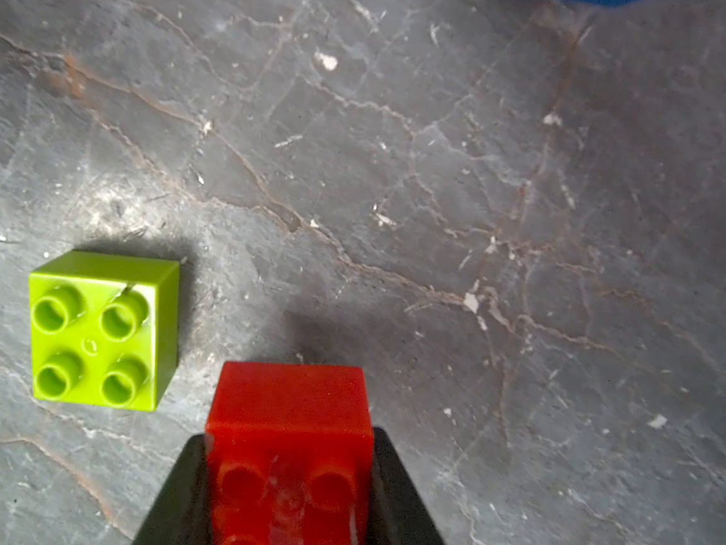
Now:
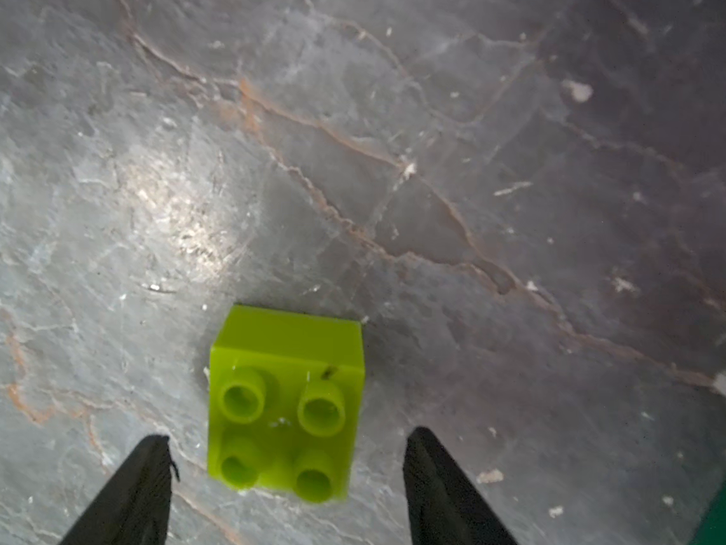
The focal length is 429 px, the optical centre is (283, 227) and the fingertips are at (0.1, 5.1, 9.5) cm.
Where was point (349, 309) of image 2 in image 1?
[170, 251]
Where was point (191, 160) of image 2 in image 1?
[27, 122]
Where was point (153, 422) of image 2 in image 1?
[5, 370]
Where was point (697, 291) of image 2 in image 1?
[439, 223]
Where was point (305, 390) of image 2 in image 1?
[106, 303]
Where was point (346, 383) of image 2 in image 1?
[140, 295]
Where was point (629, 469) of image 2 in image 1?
[413, 384]
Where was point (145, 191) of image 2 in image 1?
out of view
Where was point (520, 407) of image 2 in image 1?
[319, 333]
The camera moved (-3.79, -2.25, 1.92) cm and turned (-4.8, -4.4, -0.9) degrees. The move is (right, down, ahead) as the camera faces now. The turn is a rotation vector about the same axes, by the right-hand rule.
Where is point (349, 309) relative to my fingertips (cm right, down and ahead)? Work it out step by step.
Match in image 1: (170, 251)
Lens distortion: small
With the camera's turn undone = (170, 251) rotated by (4.8, 4.4, 0.9) degrees = (205, 213)
Shift in x = 205 - 349 = -144 px
Pixels from centre = 205 - 283 = -78 px
Depth = (focal length * move right - pixels from centre * move ahead) / shift = (429 * (-3.79) - (-78) * 1.92) / (-144) = (-1625.91 - (-149.76)) / (-144) = -1476.15 / (-144) = 10.3 cm
Right of the camera: about 1.6 cm
Down from the camera: about 1.8 cm
From the fingertips = (right, down, depth) - fingertips = (1.6, 1.8, 10.3) - (0.1, 5.1, 9.5) = (1.5, -3.3, 0.8) cm
Between the fingers? no
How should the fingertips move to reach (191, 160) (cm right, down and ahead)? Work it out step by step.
Match in image 1: (27, 122)
Lens distortion: small
With the camera's turn undone = (27, 122) rotated by (4.8, 4.4, 0.9) degrees = (66, 85)
Shift in x = 66 - 191 = -125 px
Pixels from centre = 66 - 283 = -217 px
Depth = (focal length * move right - pixels from centre * move ahead) / shift = (429 * (-3.79) - (-217) * 1.92) / (-125) = (-1625.91 - (-416.64)) / (-125) = -1209.27 / (-125) = 9.7 cm
Right of the camera = (x - centre x) * depth / focal length = (191 - 283) * 9.7 / 429 = -2.1 cm
Down from the camera = (y - centre y) * depth / focal length = (160 - 227) * 9.7 / 429 = -1.5 cm
From the fingertips = (right, down, depth) - fingertips = (-2.1, -1.5, 9.7) - (0.1, 5.1, 9.5) = (-2.2, -6.6, 0.2) cm
Between the fingers? no
